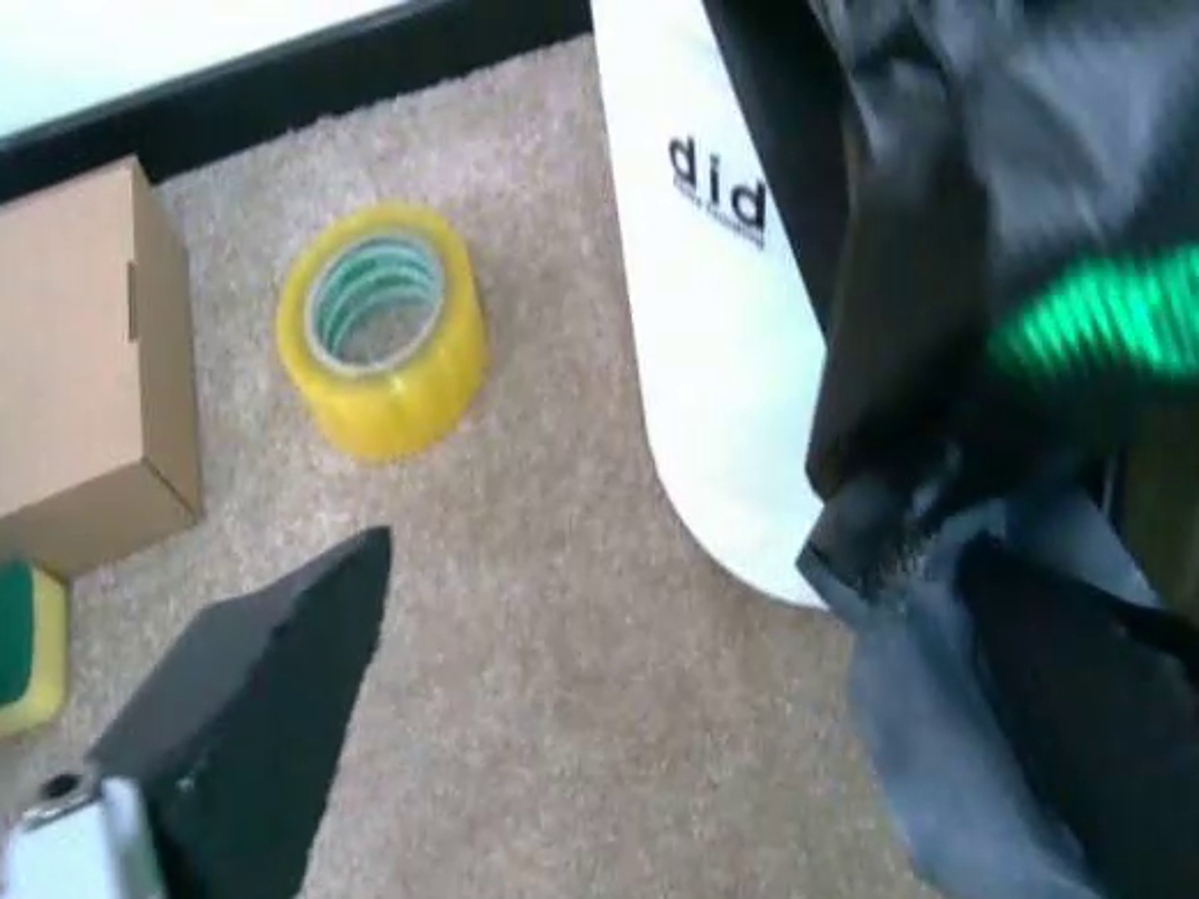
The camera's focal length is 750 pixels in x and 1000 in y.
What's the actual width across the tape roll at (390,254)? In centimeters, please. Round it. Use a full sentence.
The tape roll at (390,254) is roughly 12 cm across.

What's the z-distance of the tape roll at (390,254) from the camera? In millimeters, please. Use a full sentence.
The tape roll at (390,254) lies at roughly 476 mm from the camera.

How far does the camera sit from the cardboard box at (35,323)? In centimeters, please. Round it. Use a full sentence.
The distance from the camera to the cardboard box at (35,323) is 44 cm.

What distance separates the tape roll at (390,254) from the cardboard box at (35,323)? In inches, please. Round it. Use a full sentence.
The actual distance between the tape roll at (390,254) and the cardboard box at (35,323) is close to 8 in.

